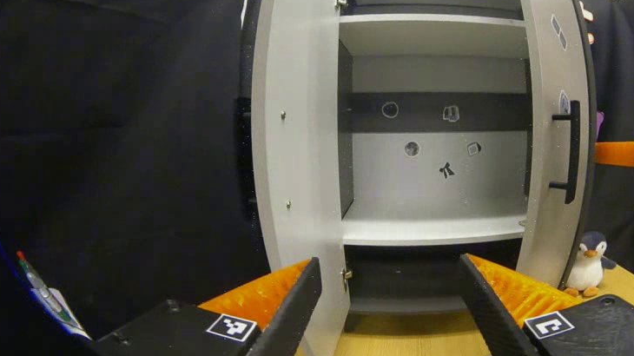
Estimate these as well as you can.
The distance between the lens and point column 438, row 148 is 65 centimeters.
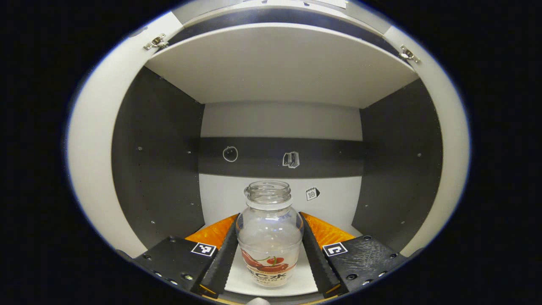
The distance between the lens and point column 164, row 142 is 20 centimeters.
